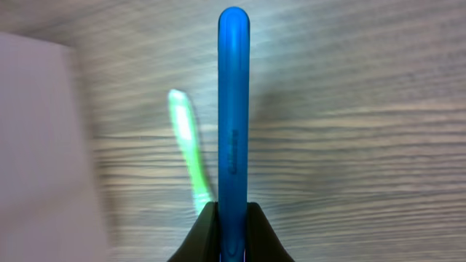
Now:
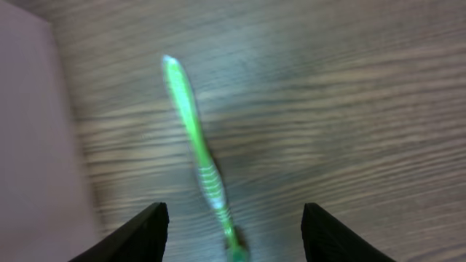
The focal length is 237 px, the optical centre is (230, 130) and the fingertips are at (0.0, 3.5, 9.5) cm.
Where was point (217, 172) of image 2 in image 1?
[211, 196]
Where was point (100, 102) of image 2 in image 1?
[114, 123]
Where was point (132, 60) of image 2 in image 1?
[144, 88]
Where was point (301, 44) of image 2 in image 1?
[305, 87]
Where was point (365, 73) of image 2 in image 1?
[367, 121]
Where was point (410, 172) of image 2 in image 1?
[396, 218]
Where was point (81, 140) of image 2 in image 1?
[96, 155]
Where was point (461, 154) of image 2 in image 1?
[453, 209]
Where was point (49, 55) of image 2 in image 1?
[69, 80]
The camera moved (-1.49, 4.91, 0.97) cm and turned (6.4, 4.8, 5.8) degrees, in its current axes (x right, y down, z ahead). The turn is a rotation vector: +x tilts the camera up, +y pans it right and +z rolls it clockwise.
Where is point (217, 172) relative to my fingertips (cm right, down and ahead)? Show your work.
Match in image 1: (211, 196)
Lens distortion: small
Without the rotation = (211, 196) rotated by (-6.4, -4.8, -5.8) degrees = (198, 229)
Shift in y = 229 - 172 = 57 px
Pixels from centre = 229 - 130 = 99 px
Depth = (focal length * move down - pixels from centre * move ahead) / shift = (237 * 4.91 - 99 * 0.97) / 57 = (1163.67 - 96.03) / 57 = 1067.64 / 57 = 18.7 cm
Right of the camera = (x - centre x) * depth / focal length = (217 - 230) * 18.7 / 237 = -1.0 cm
Down from the camera = (y - centre y) * depth / focal length = (172 - 130) * 18.7 / 237 = 3.3 cm
From the fingertips = (right, down, depth) - fingertips = (-1.0, 3.3, 18.7) - (0.0, 3.5, 9.5) = (-1.0, -0.2, 9.2) cm
Would the fingertips close on that exact spot? no
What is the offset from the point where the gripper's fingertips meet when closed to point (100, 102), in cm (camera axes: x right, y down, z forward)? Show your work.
Match in image 1: (114, 123)
Lens distortion: small
Without the rotation = (114, 123) rotated by (-6.4, -4.8, -5.8) degrees = (89, 163)
Shift in y = 163 - 102 = 61 px
Pixels from centre = 163 - 130 = 33 px
Depth = (focal length * move down - pixels from centre * move ahead) / shift = (237 * 4.91 - 33 * 0.97) / 61 = (1163.67 - 32.01) / 61 = 1131.66 / 61 = 18.6 cm
Right of the camera = (x - centre x) * depth / focal length = (100 - 230) * 18.6 / 237 = -10.2 cm
Down from the camera = (y - centre y) * depth / focal length = (102 - 130) * 18.6 / 237 = -2.2 cm
From the fingertips = (right, down, depth) - fingertips = (-10.2, -2.2, 18.6) - (0.0, 3.5, 9.5) = (-10.2, -5.7, 9.1) cm
Would the fingertips close on that exact spot? no
